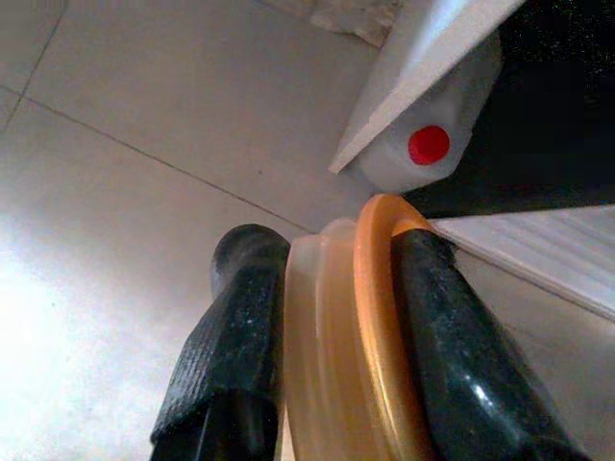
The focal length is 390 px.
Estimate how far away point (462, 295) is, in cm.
6.6
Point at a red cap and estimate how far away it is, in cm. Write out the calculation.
Pixel: (429, 144)
Opposite edges: (409, 154), (448, 135)
Size in pixels = √((448 − 409)² + (154 − 135)²) = 43 px
Physical size ≈ 4.7 cm
Depth = focal length × physical size / size in pixels = 390 × 4.7 / 43 = 42.6 cm
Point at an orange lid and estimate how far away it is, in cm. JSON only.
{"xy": [370, 316], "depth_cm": 6.9}
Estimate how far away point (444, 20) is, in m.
0.211
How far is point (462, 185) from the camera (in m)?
0.442
